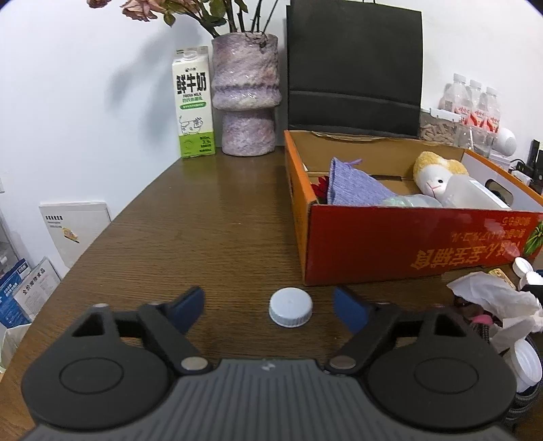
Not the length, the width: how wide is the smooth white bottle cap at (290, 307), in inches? 1.2 inches
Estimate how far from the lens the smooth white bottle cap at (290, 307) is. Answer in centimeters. 16.4 centimeters
